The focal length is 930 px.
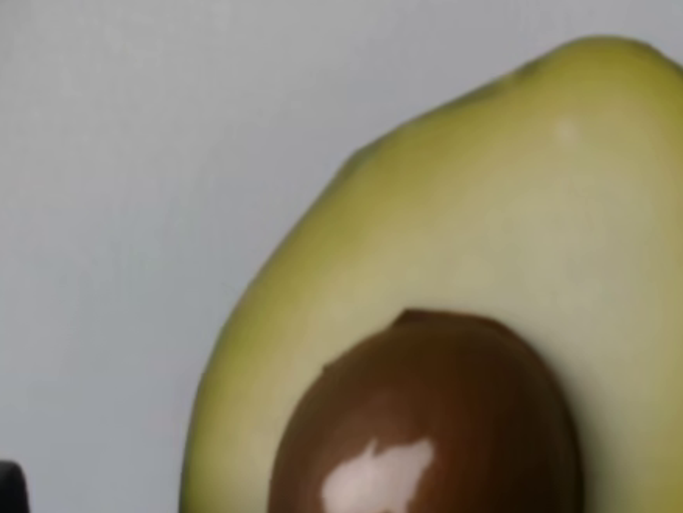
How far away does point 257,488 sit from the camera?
0.355 ft

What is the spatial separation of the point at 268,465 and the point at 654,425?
0.139 ft

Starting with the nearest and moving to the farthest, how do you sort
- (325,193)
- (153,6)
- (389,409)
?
(389,409)
(325,193)
(153,6)

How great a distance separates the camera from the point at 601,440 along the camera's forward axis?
0.097 meters

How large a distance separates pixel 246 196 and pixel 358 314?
42 millimetres

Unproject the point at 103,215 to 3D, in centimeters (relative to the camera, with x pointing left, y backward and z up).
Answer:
(3.8, -14.9, 0.7)

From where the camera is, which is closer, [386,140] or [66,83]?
[386,140]

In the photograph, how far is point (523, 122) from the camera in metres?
0.102

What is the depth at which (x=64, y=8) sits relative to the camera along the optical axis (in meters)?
0.142

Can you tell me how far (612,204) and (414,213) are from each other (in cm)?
2.2

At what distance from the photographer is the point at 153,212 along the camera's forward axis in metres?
0.147

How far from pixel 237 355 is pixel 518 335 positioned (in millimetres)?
34

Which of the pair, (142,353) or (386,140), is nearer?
(386,140)

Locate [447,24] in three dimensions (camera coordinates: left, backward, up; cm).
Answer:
(-1.5, -13.0, 3.2)

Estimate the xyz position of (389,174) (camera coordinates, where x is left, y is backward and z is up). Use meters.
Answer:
(-0.006, -0.109, 0.009)

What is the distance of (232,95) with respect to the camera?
13.9cm

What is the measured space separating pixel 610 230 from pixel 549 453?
0.077 feet

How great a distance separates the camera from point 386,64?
133mm

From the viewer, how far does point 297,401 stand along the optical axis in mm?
107

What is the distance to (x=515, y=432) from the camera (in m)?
0.092

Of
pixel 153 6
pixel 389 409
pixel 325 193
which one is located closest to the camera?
pixel 389 409

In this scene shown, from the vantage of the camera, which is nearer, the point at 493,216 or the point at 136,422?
the point at 493,216
